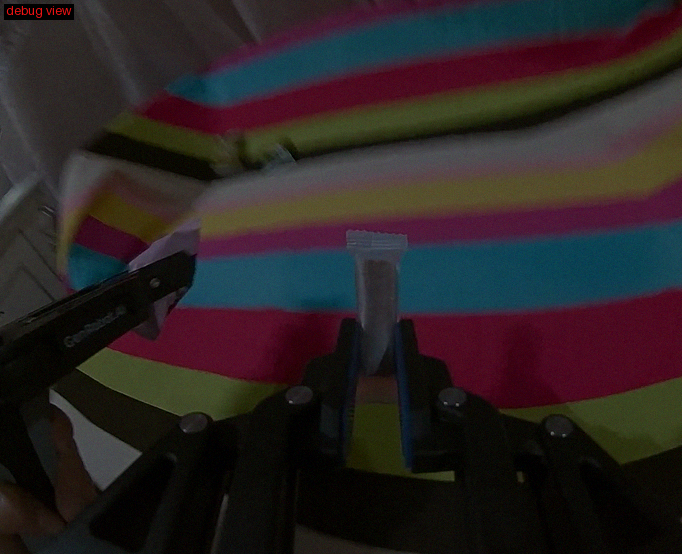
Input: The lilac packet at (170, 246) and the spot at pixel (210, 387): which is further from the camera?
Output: the spot at pixel (210, 387)
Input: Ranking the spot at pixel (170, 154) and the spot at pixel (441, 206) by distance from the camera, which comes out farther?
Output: the spot at pixel (170, 154)
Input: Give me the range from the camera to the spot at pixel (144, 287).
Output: roughly 0.135 m
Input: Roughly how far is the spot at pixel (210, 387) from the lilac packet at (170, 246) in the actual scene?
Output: roughly 0.122 m
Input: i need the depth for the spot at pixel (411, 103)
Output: roughly 0.407 m
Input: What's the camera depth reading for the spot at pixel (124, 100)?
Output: roughly 0.534 m
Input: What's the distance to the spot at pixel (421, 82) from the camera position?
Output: roughly 0.395 m
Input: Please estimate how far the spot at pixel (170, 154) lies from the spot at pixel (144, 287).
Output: roughly 0.453 m
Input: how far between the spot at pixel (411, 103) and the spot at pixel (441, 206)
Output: roughly 0.201 m
